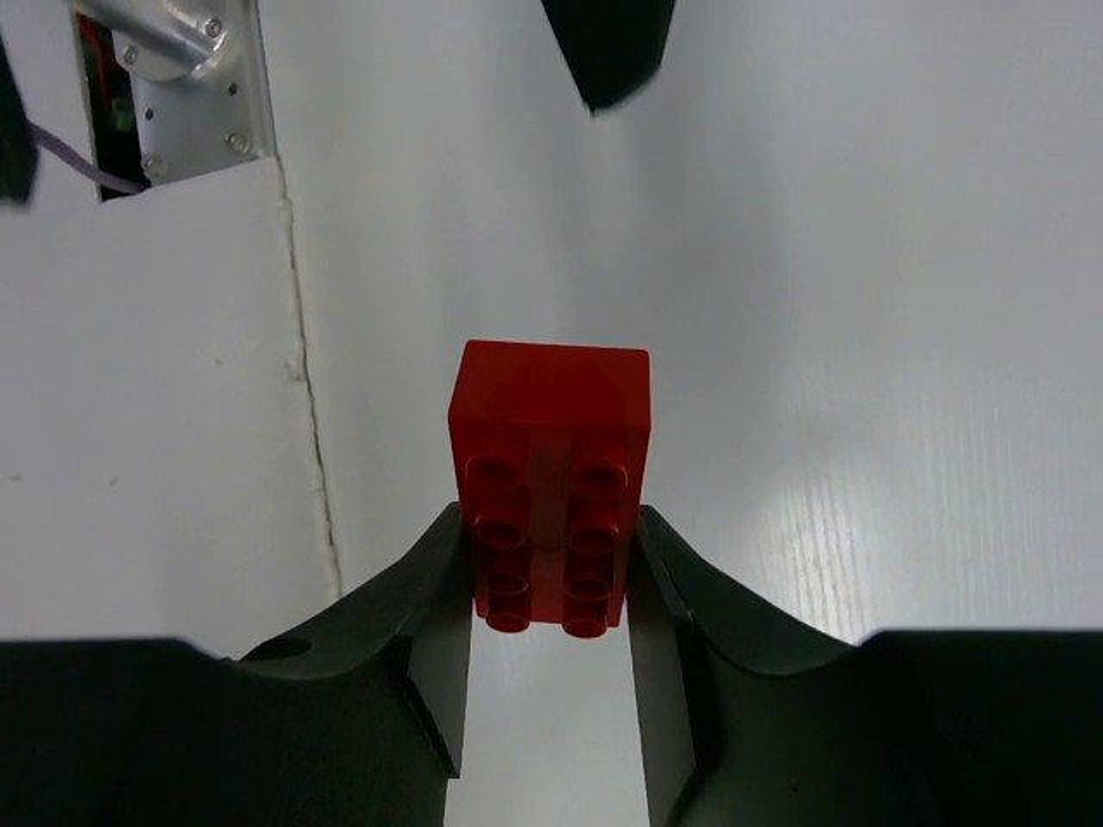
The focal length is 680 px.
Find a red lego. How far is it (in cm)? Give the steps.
Position in the image: (552, 493)
Endpoints: (456, 484), (640, 495)
Apparent size = sqrt((640 - 456)**2 + (495 - 484)**2) = 184 px
Physical size ~ 3.1 cm
Distance = focal length * physical size / apparent size = 680 * 3.1 / 184 = 11.5 cm
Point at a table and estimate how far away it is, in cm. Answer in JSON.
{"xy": [862, 259], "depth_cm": 30.4}
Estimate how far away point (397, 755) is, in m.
0.07
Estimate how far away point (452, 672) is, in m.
0.11
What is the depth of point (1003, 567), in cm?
29.8
